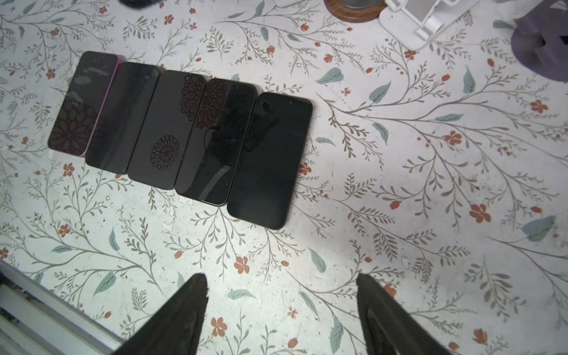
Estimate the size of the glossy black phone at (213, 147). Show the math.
Physical span ~ 14.6 cm
Edge pixels: (198, 200), (233, 81)
Span in the image = sqrt((233 - 198)**2 + (200 - 81)**2) = 124 px
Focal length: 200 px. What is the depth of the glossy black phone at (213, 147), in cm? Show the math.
Depth = focal length * physical span / span in the image = 200 * 14.6 / 124 = 23.5 cm
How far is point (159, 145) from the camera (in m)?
0.254
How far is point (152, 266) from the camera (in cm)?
23.5
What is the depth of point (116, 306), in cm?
23.1
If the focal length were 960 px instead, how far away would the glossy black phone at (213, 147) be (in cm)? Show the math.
Depth = focal length * physical span / span in the image = 960 * 14.6 / 124 = 113.0 cm
